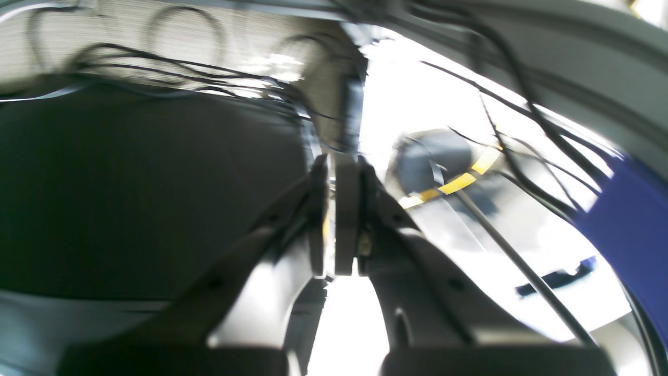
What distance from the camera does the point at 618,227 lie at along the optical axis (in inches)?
5.59

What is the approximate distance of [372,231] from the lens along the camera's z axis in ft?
0.305

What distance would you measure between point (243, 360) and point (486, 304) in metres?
0.047

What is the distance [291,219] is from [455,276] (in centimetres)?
4.8

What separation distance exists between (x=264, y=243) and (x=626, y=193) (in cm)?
17.7

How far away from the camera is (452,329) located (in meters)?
0.053

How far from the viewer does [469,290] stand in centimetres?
6.1

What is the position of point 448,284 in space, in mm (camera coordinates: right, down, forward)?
(24, 21, 62)

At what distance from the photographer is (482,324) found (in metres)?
0.053

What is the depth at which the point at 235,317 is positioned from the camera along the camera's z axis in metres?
0.058

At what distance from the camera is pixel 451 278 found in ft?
0.210

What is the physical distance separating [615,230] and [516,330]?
14.3 centimetres

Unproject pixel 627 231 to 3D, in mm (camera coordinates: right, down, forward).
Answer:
(142, 20, 138)

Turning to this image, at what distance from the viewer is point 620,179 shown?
14.3 cm

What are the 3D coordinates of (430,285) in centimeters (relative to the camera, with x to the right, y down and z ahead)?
(2.0, 2.1, 6.2)

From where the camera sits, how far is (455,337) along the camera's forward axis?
0.052 m

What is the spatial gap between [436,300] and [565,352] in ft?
0.074
